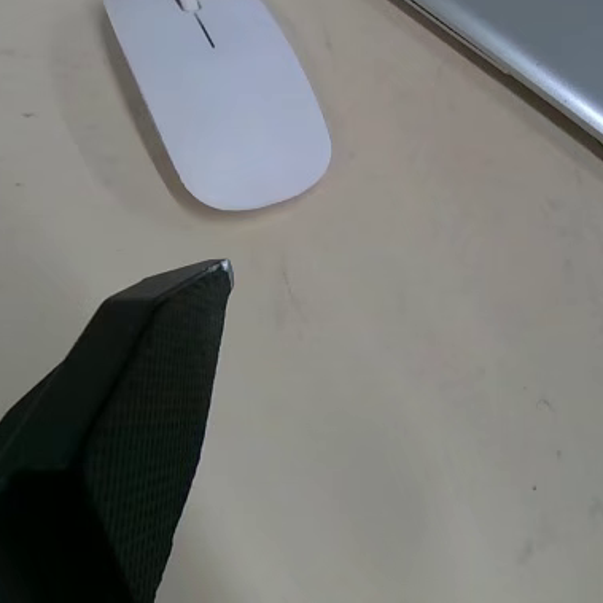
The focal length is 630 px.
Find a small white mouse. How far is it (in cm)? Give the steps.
Pixel: (229, 97)
Opposite edges: (150, 114), (292, 52)
Size in the image = √((292 − 150)² + (114 − 52)²) = 155 px
Actual size ≈ 5.7 cm
Distance = focal length × actual size / size in the image = 630 × 5.7 / 155 = 23.2 cm
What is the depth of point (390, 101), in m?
0.244
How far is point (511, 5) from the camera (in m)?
0.287
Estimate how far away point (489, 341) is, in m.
0.192
